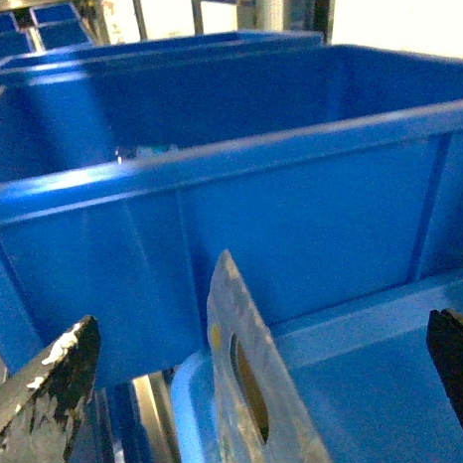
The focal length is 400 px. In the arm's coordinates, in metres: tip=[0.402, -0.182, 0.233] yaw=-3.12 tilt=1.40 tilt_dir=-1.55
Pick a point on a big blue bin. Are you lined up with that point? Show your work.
Big blue bin: pixel (354, 173)
Where the gripper would land, going straight down: (267, 410)
Gap right in the image ≈ 0.070 m
Gap up in the image ≈ 0.165 m
Image right, in the arm's axes = (cos(yaw), sin(yaw)) = (cos(-3.12), sin(-3.12)) = (-1.000, -0.022)
Image up, in the arm's axes = (-sin(yaw), cos(yaw)) = (0.022, -1.000)
Move = gap right × image right + gap up × image up = 0.070 × (-1.000, -0.022) + 0.165 × (0.022, -1.000) = (-0.066, -0.167) m
Target = tip + move = (0.402, -0.182) + (-0.066, -0.167) = (0.336, -0.349) m
Length of the move = √((-0.066)² + (-0.167)²) = 0.180 m
Lined up (within 0.02 m)? 0.180 ≥ 0.02, so no
